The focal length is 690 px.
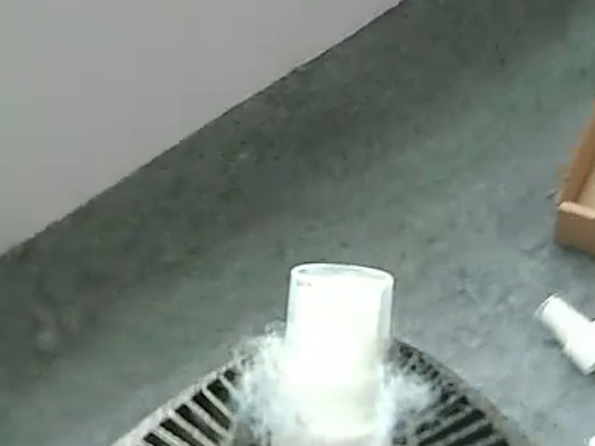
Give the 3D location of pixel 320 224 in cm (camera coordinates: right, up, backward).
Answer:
(1.5, -0.1, -44.3)

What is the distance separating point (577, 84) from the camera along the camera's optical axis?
0.45m

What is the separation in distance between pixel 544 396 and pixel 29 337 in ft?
1.06

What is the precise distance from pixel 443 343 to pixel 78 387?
22.6cm

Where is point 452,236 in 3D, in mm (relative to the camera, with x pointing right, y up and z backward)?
(94, -8, -415)

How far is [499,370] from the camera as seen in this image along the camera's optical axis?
1.207ft

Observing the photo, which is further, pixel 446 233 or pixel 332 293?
pixel 446 233

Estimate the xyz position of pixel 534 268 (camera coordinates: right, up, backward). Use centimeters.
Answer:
(13.6, -2.6, -39.2)

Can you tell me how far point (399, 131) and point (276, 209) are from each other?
98 mm

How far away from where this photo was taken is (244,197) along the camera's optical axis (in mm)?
469

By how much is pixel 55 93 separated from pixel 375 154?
0.679ft

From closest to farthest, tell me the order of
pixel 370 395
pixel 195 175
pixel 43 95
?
1. pixel 370 395
2. pixel 43 95
3. pixel 195 175

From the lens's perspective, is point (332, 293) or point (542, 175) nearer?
point (332, 293)

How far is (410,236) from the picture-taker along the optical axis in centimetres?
42.2

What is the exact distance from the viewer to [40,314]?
0.46m

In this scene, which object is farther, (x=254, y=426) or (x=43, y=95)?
(x=43, y=95)

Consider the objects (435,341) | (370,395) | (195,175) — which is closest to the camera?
(370,395)

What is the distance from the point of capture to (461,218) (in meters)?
0.42

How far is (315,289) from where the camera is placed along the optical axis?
4.93 inches

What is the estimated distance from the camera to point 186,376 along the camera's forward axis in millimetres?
411

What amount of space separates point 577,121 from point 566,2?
0.331 feet

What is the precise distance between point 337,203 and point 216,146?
105mm

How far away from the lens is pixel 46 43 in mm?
409
